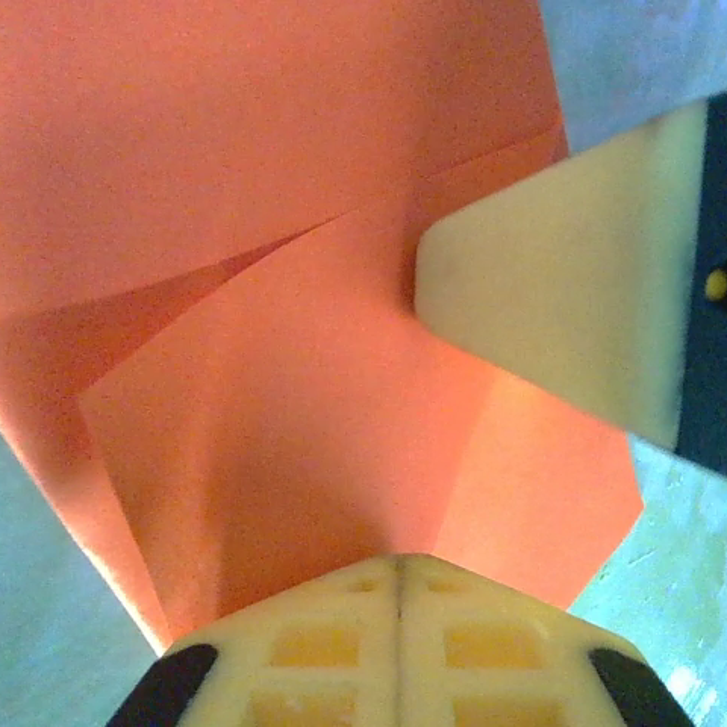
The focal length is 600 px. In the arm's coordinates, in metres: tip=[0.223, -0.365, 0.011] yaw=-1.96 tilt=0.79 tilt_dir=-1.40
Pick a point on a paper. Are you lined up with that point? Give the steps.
Paper: at (287, 394)
Where the gripper would land if lowered straight down: (399, 549)
Offset right in the image: about -0.020 m
Offset up in the image: about 0.027 m
Image right, in the arm's axes = (cos(yaw), sin(yaw)) = (cos(-1.96), sin(-1.96)) = (-0.379, -0.925)
Image up, in the arm's axes = (-sin(yaw), cos(yaw)) = (0.925, -0.379)
Move = offset right * image right + offset up * image up = -0.020 * (-0.379, -0.925) + 0.027 * (0.925, -0.379) = (0.033, 0.008) m
Goal = tip + move = (0.223, -0.365) + (0.033, 0.008) = (0.256, -0.357) m
Length of the move = sqrt(0.033^2 + 0.008^2) = 0.034 m
Lined up (within 0.02 m)? 0.034 >= 0.02, so no
